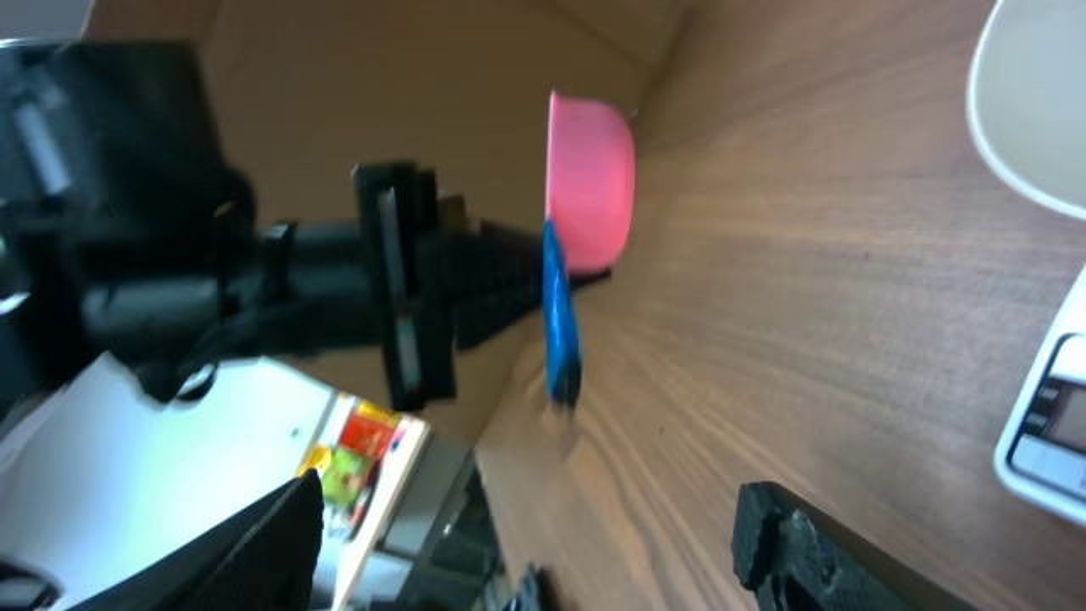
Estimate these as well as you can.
Find the true width of the pink scoop.

1.3 inches

What is the maximum extent of the pink scoop?

2.6 inches

Checking: how far is the scale at (1042,442) from my camera right now?

7.7 inches

